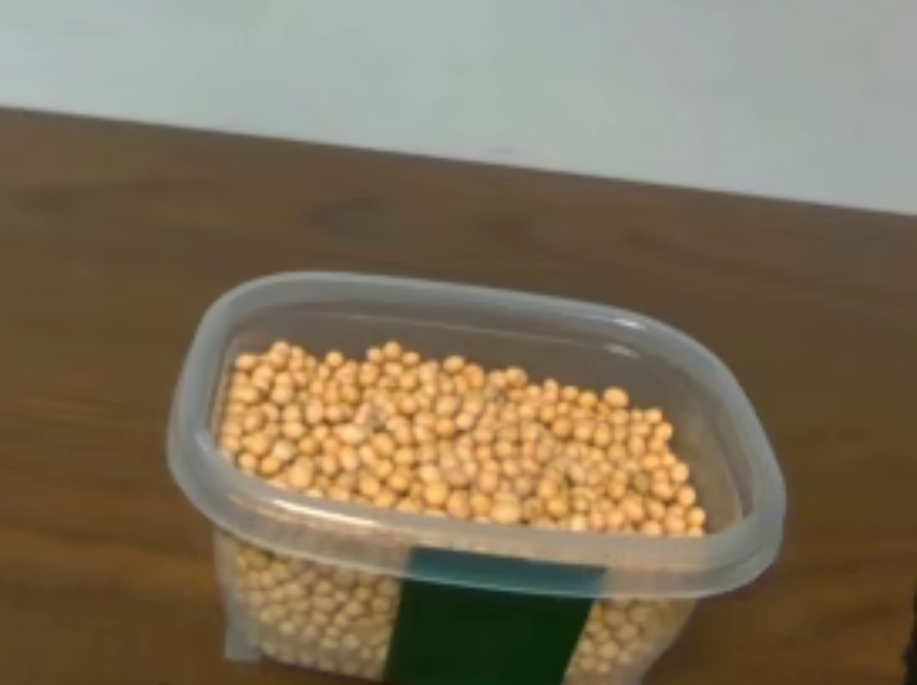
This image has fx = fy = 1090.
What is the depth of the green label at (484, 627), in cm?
27.6
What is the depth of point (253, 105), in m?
0.618
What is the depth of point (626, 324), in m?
0.340
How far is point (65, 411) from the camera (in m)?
0.389
